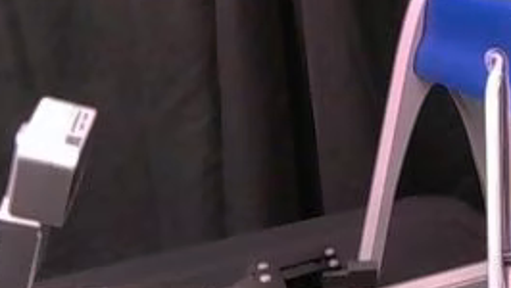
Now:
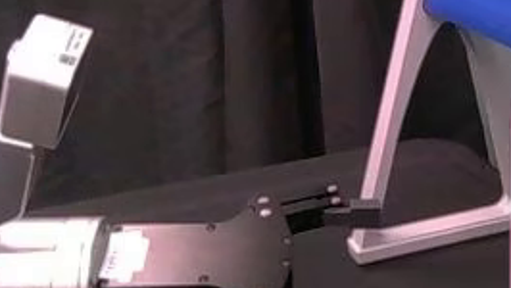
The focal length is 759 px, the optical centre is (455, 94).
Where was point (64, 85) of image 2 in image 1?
[70, 165]
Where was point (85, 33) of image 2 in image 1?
[89, 114]
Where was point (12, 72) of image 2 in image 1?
[21, 154]
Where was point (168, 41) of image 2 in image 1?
[165, 107]
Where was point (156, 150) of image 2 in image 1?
[155, 215]
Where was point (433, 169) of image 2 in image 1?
[429, 227]
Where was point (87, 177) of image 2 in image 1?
[87, 245]
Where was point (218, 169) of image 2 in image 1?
[217, 233]
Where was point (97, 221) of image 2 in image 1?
out of view
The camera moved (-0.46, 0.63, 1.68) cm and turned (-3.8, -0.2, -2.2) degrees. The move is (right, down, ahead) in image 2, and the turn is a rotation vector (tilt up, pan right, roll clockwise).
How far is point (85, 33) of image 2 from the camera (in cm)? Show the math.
Same point in image 1: (89, 114)
Lens distortion: small
Without the rotation = (89, 114) rotated by (3.8, 0.2, 2.2) degrees = (92, 50)
Disparity in y = 50 - 33 = 17 px
Pixels from centre = 50 - 94 = -44 px
Depth = (focal length · move down - pixels from centre · move ahead) / disparity = (759 · 0.63 - (-44) · 1.68) / 17 = (478.17 - (-73.92)) / 17 = 552.09 / 17 = 32.5 cm
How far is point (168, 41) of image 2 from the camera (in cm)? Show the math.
Same point in image 1: (165, 107)
Lens distortion: small
Without the rotation = (165, 107) rotated by (3.8, 0.2, 2.2) degrees = (168, 46)
Disparity in y = 46 - 41 = 5 px, too small to triangulate
Depth by eye ≈ 116.6 cm
